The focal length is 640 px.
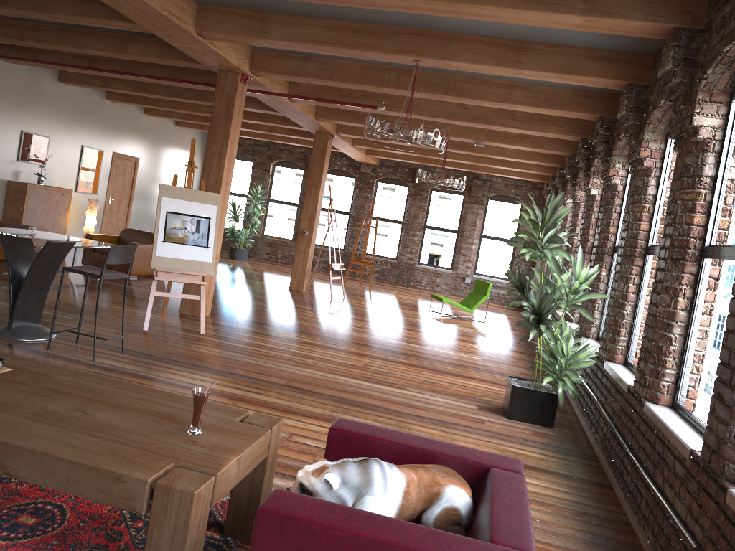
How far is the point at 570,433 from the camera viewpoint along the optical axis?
5578 millimetres

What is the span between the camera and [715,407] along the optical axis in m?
2.93

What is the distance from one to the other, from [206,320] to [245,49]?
10.9 ft

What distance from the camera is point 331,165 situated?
17.1 meters

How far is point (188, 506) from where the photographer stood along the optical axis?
2084 millimetres

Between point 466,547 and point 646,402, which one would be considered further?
point 646,402

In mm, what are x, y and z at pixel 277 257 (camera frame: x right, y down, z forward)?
(-2470, 323, 17432)

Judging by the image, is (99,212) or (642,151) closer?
(642,151)

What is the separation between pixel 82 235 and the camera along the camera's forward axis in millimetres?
13099

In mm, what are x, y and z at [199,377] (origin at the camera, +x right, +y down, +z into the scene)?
(-1419, 1104, 5359)

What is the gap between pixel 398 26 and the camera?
235 inches

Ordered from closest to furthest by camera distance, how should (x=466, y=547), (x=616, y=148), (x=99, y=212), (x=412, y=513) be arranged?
1. (x=466, y=547)
2. (x=412, y=513)
3. (x=616, y=148)
4. (x=99, y=212)

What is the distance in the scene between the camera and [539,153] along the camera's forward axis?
11.4 metres

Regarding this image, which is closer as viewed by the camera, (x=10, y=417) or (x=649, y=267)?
(x=10, y=417)

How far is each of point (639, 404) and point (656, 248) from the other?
1477mm

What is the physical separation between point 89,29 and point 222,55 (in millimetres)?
2403

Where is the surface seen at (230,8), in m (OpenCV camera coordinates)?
(-1.36, -2.35, 6.29)

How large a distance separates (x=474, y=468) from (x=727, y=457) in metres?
1.09

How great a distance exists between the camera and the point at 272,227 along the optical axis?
1762 cm

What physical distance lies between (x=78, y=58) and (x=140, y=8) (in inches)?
193

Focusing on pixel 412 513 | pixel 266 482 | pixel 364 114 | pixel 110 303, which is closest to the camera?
pixel 412 513

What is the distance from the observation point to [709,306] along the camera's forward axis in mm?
3737

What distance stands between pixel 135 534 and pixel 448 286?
1414 cm
